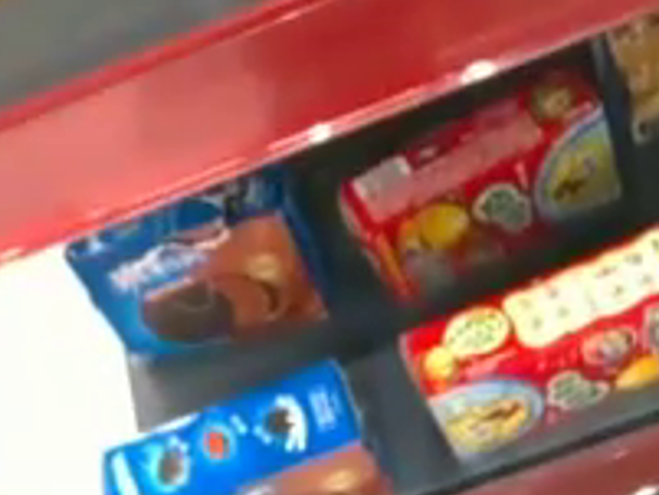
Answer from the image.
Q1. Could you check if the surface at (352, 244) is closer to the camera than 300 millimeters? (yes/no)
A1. No.

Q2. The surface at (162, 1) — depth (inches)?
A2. ~10.4 inches.

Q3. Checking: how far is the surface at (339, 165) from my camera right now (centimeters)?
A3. ~62.7 centimeters.

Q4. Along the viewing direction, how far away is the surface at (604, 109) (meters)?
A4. ~0.625 meters.

